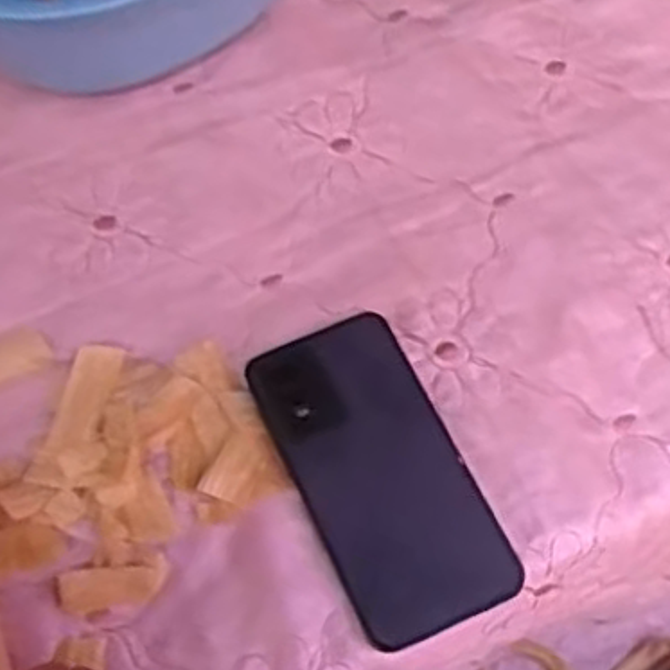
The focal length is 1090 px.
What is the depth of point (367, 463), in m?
0.52
